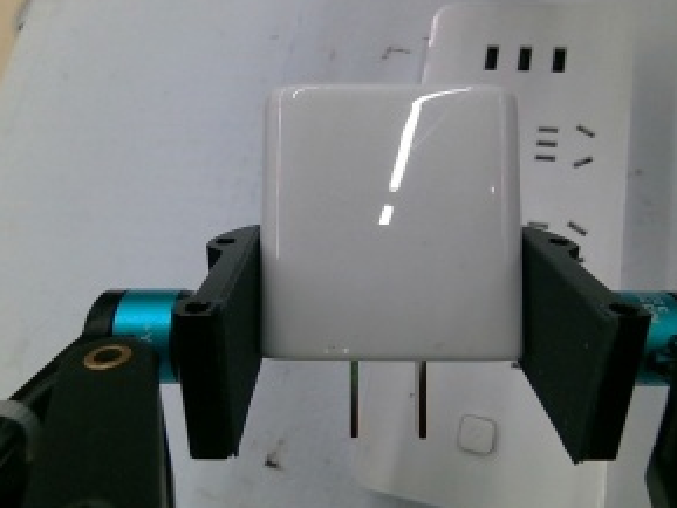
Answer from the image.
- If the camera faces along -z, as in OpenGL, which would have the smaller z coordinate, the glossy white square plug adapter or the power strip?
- the power strip
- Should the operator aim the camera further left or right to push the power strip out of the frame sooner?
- left
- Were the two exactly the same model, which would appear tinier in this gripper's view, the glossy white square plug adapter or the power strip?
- the power strip
